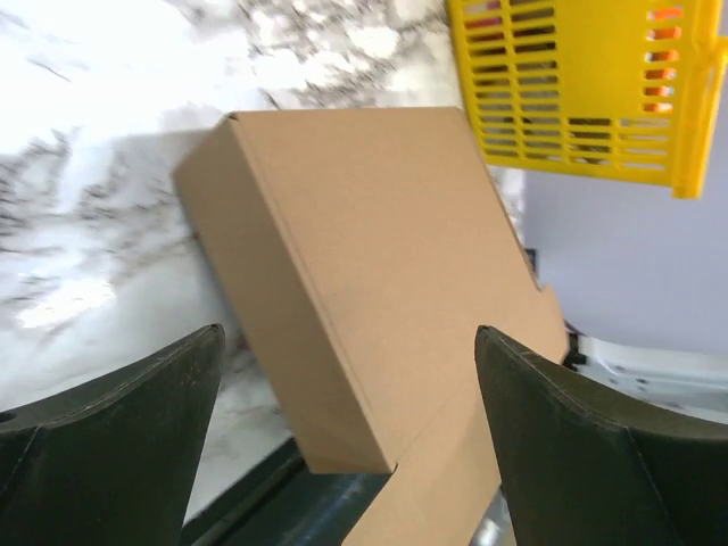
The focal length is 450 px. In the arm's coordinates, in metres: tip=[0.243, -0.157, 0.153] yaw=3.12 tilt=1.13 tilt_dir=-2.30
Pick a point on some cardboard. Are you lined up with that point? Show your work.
Cardboard: at (357, 236)
Spot straight below the gripper: (138, 297)
Offset right in the image ≈ 0.075 m
Offset up in the image ≈ 0.032 m
Image right, in the arm's axes = (cos(yaw), sin(yaw)) = (cos(3.12), sin(3.12)) = (-1.000, 0.022)
Image up, in the arm's axes = (-sin(yaw), cos(yaw)) = (-0.022, -1.000)
Move = offset right · image right + offset up · image up = 0.075 · (-1.000, 0.022) + 0.032 · (-0.022, -1.000) = (-0.076, -0.030) m
New position = tip + move = (0.243, -0.157) + (-0.076, -0.030) = (0.167, -0.187) m
Distance to move = √((-0.076)² + (-0.030)²) = 0.082 m
Lined up (within 0.02 m)? 0.082 ≥ 0.02, so no
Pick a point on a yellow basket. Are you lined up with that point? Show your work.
Yellow basket: at (593, 88)
Spot straight below the gripper: (138, 297)
Offset right in the image ≈ 0.378 m
Offset up in the image ≈ 0.170 m
Image right, in the arm's axes = (cos(yaw), sin(yaw)) = (cos(3.12), sin(3.12)) = (-1.000, 0.022)
Image up, in the arm's axes = (-sin(yaw), cos(yaw)) = (-0.022, -1.000)
Move = offset right · image right + offset up · image up = 0.378 · (-1.000, 0.022) + 0.170 · (-0.022, -1.000) = (-0.382, -0.162) m
New position = tip + move = (0.243, -0.157) + (-0.382, -0.162) = (-0.139, -0.319) m
Distance to move = √((-0.382)² + (-0.162)²) = 0.415 m
Lined up (within 0.02 m)? 0.415 ≥ 0.02, so no
